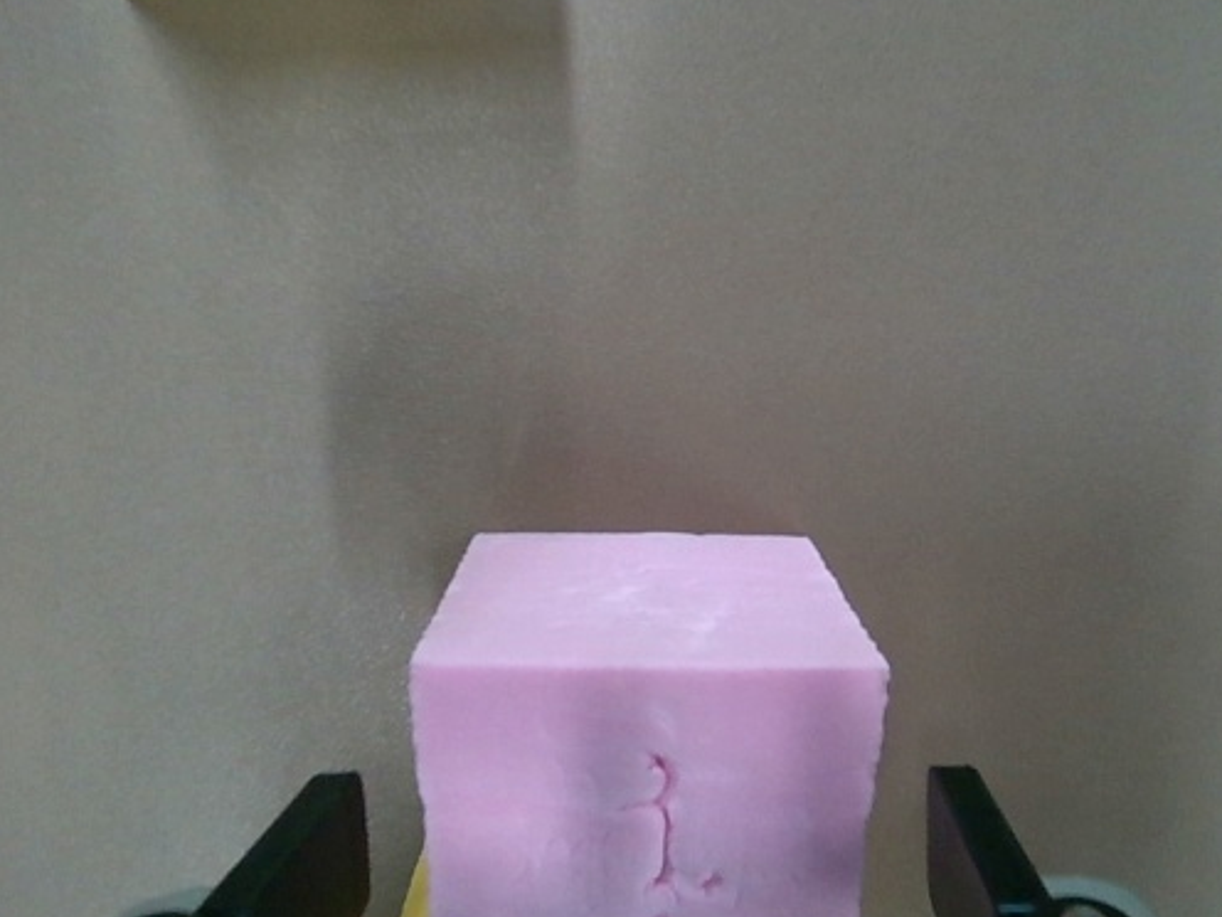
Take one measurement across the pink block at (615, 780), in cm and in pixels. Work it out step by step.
Actual size ≈ 5.2 cm
Opposite edges: (417, 780), (875, 780)
Size in pixels = 875 - 417 = 458 px
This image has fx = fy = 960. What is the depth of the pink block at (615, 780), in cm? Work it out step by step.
Depth = focal length × actual size / size in pixels = 960 × 5.2 / 458 = 10.9 cm
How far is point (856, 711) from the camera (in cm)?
10.8
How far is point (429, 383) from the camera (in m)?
0.172
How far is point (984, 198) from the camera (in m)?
0.173
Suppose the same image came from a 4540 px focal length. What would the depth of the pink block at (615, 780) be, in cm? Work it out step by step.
Depth = focal length × actual size / size in pixels = 4540 × 5.2 / 458 = 51.5 cm
